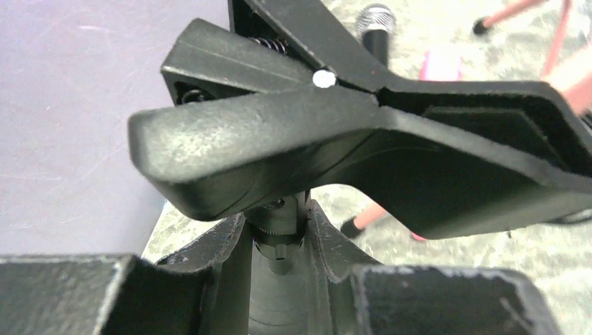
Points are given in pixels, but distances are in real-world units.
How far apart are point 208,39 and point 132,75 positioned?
0.970 feet

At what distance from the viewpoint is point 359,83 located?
0.195ft

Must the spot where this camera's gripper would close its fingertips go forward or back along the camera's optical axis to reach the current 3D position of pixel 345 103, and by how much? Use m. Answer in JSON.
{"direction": "back", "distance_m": 0.093}

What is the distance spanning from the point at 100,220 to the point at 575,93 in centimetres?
39.8

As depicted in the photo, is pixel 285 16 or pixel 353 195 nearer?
pixel 285 16

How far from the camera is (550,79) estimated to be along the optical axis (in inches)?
6.45

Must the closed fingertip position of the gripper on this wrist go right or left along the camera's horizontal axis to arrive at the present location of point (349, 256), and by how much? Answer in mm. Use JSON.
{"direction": "right", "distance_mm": 20}

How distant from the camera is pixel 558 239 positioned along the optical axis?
12.07 inches

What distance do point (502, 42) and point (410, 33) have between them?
0.387 feet

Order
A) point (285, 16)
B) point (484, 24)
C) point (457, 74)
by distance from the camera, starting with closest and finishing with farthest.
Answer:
point (285, 16)
point (457, 74)
point (484, 24)

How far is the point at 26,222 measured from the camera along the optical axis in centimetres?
24.5

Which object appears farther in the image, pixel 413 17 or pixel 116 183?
pixel 413 17

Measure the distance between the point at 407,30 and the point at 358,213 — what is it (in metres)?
0.274

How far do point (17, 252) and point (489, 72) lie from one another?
1.752ft

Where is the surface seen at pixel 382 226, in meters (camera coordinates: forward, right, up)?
(0.334, 0.097, -0.063)

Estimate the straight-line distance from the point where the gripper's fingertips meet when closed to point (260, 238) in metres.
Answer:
0.057

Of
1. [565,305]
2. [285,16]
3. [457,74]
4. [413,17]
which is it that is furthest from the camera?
[413,17]

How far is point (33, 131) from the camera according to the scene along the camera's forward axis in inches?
9.11

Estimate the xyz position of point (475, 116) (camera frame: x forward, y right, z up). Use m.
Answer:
(0.060, 0.036, 0.011)

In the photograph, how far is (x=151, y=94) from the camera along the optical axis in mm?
341

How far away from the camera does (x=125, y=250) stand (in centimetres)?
36.2

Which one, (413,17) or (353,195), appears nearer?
(353,195)

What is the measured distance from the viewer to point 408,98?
2.37 inches

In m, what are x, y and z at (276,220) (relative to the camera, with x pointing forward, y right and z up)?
(0.105, -0.007, -0.018)

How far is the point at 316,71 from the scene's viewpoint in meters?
0.062

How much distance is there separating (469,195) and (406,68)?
38.3cm

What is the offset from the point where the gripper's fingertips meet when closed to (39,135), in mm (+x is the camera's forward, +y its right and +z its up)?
(87, -197, 45)
